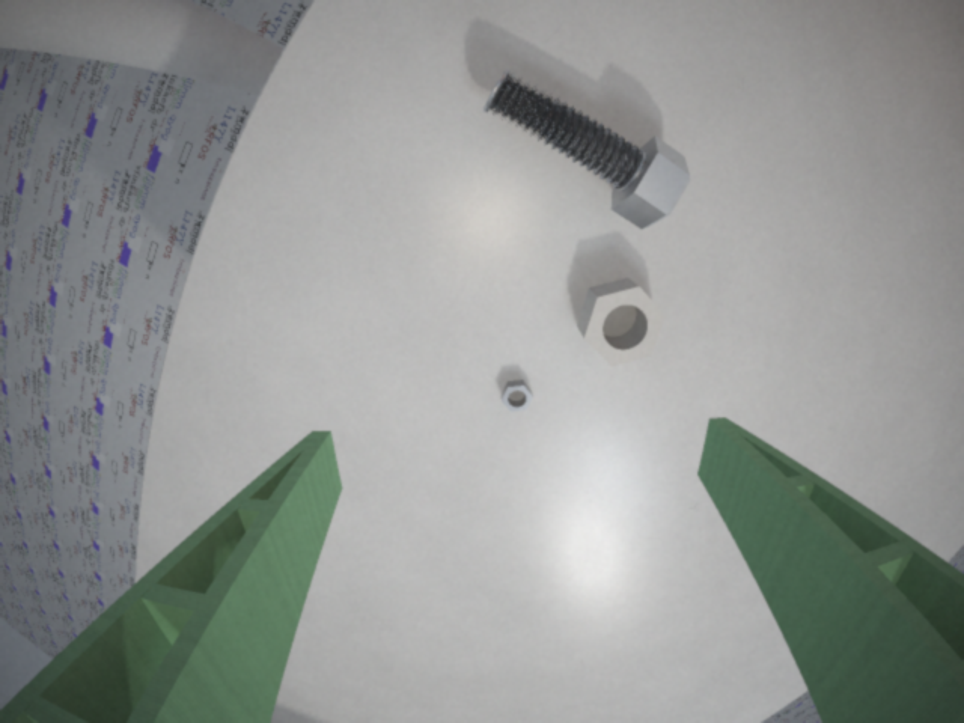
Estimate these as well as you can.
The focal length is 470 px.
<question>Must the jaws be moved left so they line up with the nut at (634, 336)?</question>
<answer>no</answer>
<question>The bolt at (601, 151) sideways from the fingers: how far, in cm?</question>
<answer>right by 3.5</answer>
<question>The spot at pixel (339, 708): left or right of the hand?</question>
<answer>left</answer>
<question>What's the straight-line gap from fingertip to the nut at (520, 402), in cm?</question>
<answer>12.6</answer>
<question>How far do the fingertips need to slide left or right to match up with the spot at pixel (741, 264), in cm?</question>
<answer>right by 11.5</answer>
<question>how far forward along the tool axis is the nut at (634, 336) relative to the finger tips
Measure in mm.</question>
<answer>110</answer>
